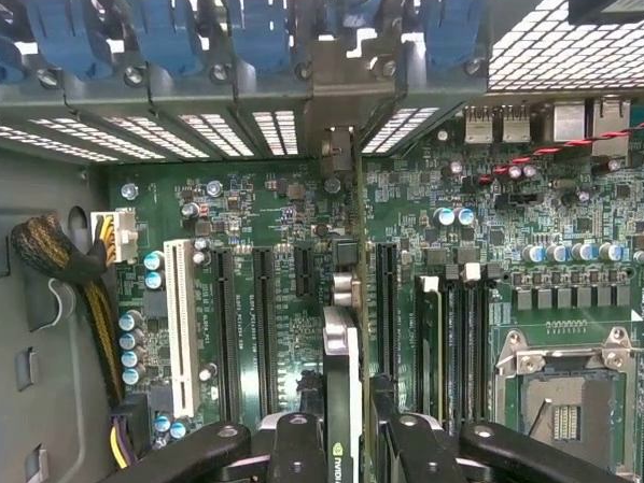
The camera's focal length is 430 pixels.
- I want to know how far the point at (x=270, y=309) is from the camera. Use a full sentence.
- In this image, the depth of the point at (x=270, y=309) is roughly 213mm.
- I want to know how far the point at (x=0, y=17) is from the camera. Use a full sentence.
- In this image, the depth of the point at (x=0, y=17) is roughly 90mm.
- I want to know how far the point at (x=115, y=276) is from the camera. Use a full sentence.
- In this image, the depth of the point at (x=115, y=276) is roughly 211mm.
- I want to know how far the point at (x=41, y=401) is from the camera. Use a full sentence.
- In this image, the depth of the point at (x=41, y=401) is roughly 163mm.
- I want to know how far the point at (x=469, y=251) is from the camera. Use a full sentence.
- In this image, the depth of the point at (x=469, y=251) is roughly 214mm.
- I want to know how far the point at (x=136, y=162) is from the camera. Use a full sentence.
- In this image, the depth of the point at (x=136, y=162) is roughly 208mm.
